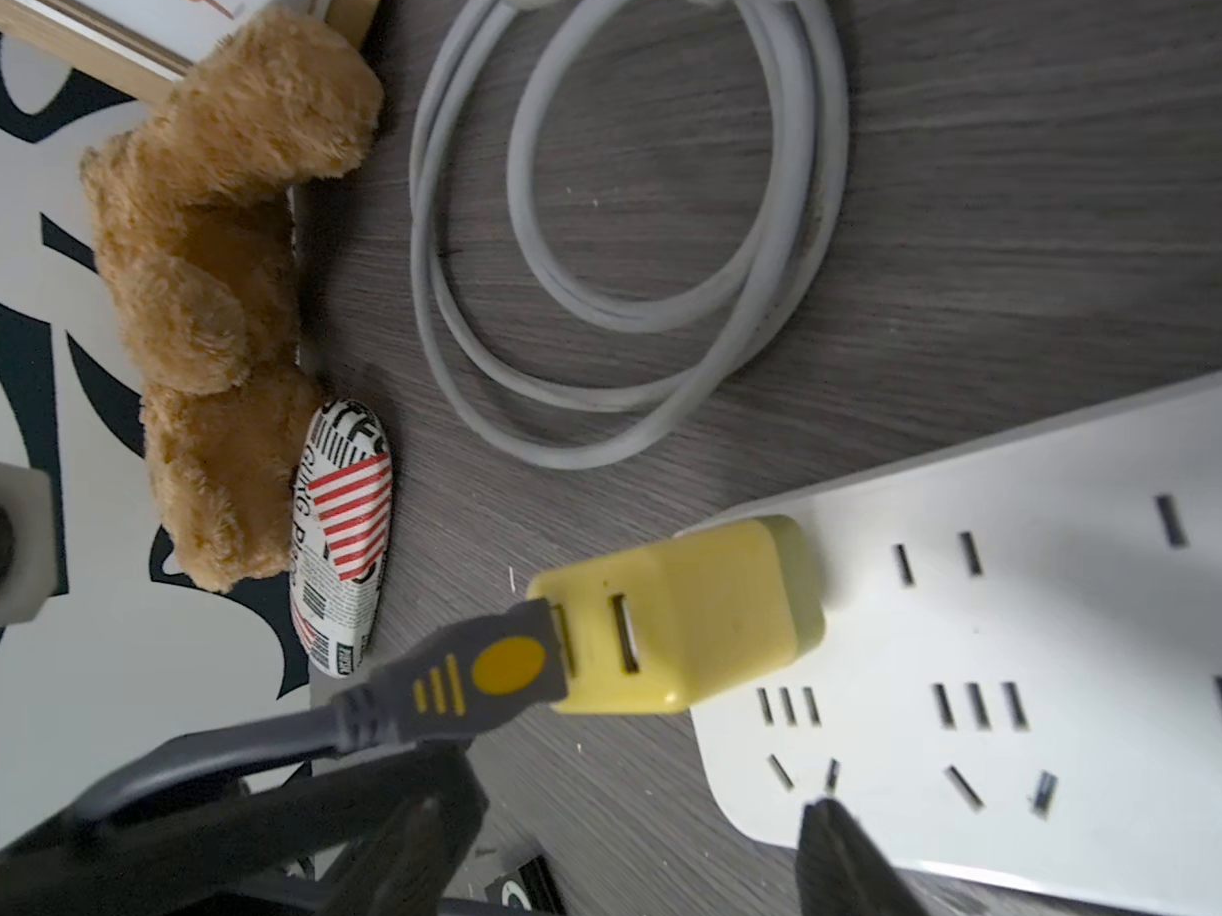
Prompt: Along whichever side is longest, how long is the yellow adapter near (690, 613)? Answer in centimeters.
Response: 5.2 centimeters

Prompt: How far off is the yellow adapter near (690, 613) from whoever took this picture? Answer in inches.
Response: 4.6 inches

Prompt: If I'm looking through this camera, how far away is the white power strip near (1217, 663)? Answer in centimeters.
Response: 9.5 centimeters

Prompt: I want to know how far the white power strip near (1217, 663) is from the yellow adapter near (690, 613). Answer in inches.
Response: 3.0 inches

